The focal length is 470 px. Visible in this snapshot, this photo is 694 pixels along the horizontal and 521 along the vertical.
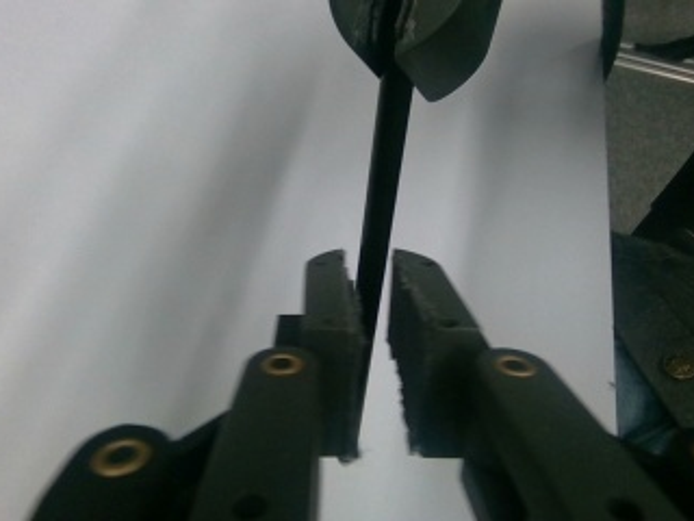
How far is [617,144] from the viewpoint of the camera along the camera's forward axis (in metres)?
1.071

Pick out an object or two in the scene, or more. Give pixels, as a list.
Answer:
- thin black rod (378, 207)

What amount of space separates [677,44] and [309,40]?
1.331 meters

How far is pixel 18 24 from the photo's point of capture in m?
0.250

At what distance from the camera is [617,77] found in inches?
45.54

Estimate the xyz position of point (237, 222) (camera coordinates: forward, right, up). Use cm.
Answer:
(21.2, -5.0, 1.7)

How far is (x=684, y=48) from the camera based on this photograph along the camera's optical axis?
1186 millimetres

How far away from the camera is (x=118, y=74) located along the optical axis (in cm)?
24.1

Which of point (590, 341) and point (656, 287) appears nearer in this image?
point (590, 341)

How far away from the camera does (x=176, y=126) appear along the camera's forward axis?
231 millimetres

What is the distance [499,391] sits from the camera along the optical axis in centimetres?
6.8

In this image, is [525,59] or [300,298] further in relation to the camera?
[525,59]

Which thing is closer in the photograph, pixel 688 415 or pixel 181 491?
pixel 181 491

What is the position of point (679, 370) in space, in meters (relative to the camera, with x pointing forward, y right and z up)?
(0.278, 0.192, -0.063)

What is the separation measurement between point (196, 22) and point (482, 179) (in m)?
0.181

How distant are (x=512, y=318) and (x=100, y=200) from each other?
191 mm

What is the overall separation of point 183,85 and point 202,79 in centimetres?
1.1

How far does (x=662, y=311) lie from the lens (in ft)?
0.999
